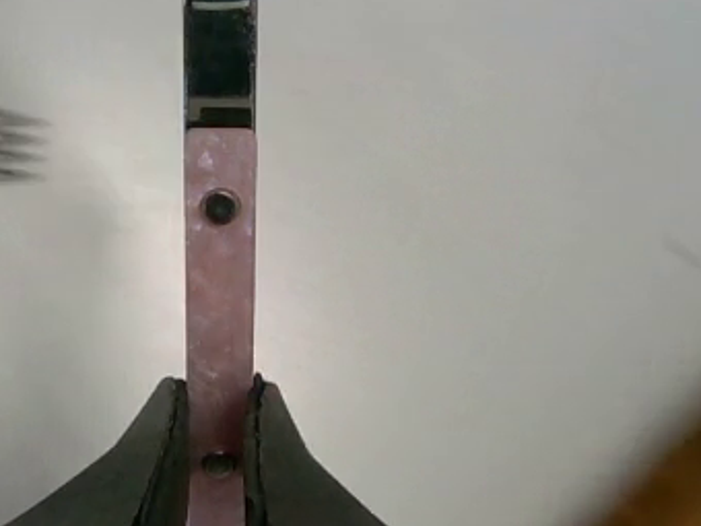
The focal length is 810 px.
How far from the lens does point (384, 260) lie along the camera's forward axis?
31.3 centimetres

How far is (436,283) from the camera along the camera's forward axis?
0.320 m

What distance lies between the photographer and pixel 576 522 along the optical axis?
32.9 cm

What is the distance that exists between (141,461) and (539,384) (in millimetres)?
253

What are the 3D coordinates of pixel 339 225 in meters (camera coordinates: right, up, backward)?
(-0.005, 0.014, -0.308)

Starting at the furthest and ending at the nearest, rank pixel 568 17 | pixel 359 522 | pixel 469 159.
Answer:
pixel 568 17 > pixel 469 159 > pixel 359 522

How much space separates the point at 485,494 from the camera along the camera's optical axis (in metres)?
0.316

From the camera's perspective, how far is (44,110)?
0.274m

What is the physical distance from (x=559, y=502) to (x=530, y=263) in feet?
0.315

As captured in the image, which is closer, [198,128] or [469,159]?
[198,128]

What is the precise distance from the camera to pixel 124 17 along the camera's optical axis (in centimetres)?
28.9

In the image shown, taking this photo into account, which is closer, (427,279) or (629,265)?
(427,279)

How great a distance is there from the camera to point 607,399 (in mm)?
341

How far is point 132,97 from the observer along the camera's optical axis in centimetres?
28.6

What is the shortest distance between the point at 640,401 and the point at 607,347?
2.7cm

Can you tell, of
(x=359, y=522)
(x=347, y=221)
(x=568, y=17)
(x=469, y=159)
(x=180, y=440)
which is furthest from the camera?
(x=568, y=17)

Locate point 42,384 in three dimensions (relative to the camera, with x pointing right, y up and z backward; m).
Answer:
(-0.105, -0.041, -0.263)

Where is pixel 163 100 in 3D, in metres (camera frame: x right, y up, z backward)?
(-0.068, 0.059, -0.290)

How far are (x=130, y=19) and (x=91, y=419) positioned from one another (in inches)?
5.65

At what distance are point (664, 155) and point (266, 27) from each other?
0.180 m

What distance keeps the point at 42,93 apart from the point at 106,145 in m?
0.028

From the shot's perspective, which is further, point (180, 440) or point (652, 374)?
point (652, 374)

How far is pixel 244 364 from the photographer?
0.422 feet
